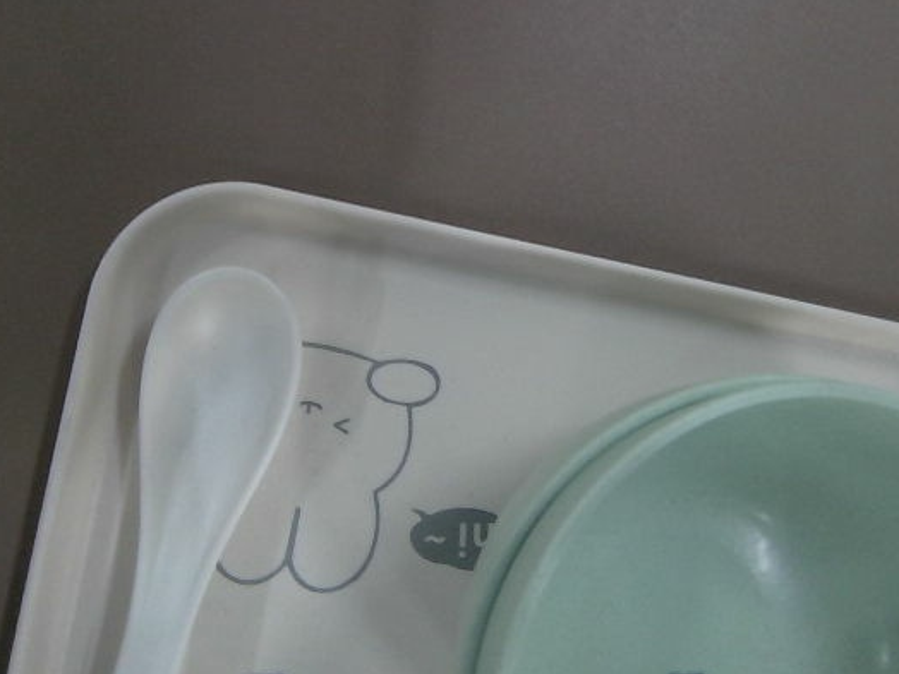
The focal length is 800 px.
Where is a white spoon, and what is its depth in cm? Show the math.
Position in the image: (222, 357)
Endpoints: (192, 626), (231, 268)
Size in pixels = √((231 − 192)² + (626 − 268)²) = 360 px
Actual size ≈ 8.5 cm
Depth = focal length × actual size / size in pixels = 800 × 8.5 / 360 = 18.9 cm
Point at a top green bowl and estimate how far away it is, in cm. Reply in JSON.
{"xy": [771, 532], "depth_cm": 19.9}
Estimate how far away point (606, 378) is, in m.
0.219
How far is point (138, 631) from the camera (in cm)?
18.5
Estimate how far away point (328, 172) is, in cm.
21.1
